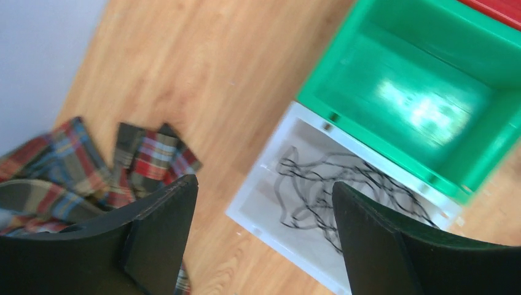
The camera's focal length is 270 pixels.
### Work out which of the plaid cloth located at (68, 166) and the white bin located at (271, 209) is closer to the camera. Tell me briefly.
It's the white bin.

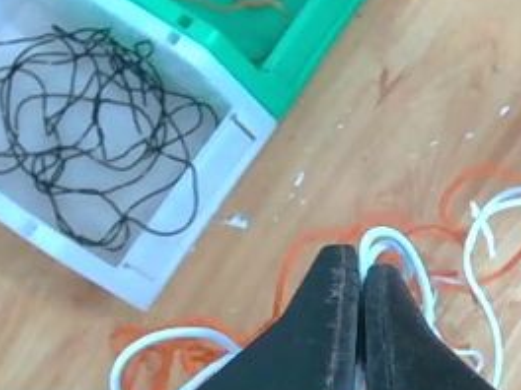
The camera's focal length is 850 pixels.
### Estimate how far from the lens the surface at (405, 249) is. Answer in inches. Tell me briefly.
I'd say 18.5 in.

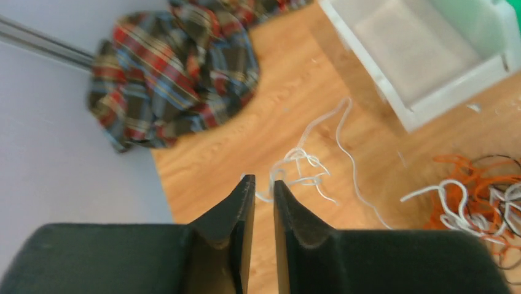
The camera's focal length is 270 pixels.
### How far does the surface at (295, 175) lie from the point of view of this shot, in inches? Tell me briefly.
About 15.2 in from the camera.

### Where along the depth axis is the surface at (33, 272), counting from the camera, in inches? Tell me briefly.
It's 1.2 in away.

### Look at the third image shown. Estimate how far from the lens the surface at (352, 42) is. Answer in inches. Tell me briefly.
Around 11.3 in.

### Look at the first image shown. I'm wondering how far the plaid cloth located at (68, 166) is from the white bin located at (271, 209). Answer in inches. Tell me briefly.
Best guess: 11.4 in.

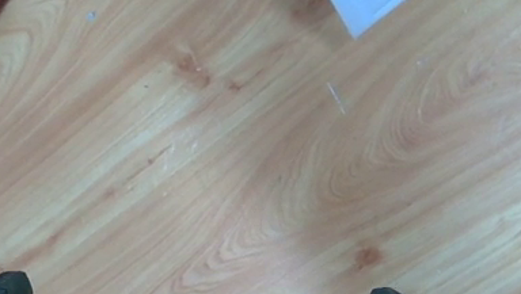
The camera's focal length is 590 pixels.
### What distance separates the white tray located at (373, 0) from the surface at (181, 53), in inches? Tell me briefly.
Roughly 5.1 in in a straight line.

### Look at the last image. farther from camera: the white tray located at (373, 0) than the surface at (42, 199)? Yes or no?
no

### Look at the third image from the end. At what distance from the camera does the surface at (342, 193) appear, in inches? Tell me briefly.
18.8 in, roughly.

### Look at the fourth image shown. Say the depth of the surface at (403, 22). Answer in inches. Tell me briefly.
The depth is 15.1 in.

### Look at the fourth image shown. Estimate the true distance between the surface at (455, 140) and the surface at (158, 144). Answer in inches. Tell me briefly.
Best guess: 7.5 in.

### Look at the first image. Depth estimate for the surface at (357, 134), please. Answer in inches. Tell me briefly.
I'd say 8.3 in.

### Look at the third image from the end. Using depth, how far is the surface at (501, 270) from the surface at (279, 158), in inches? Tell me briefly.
roughly 5.5 in

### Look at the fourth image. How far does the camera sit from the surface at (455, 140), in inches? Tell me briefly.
Its depth is about 14.9 in.

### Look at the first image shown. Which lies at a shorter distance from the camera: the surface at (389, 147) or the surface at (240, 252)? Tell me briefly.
It looks like the surface at (389, 147) is nearer.

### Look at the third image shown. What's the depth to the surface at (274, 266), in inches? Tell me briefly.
Around 15.2 in.

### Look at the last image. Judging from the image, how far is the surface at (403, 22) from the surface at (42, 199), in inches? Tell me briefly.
Close to 10.7 in.

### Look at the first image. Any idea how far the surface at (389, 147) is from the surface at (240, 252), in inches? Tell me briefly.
Just about 8.7 in.

